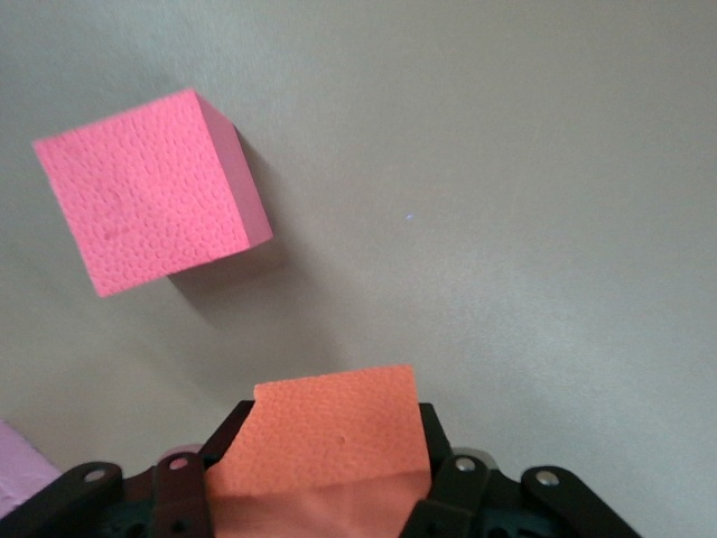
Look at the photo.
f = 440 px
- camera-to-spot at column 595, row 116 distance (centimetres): 22.1
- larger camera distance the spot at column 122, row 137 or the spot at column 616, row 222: spot at column 616, row 222
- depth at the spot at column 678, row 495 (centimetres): 25.5
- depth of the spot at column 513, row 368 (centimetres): 23.8
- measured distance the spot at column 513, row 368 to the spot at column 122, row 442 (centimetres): 21.6
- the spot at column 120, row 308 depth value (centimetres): 22.2
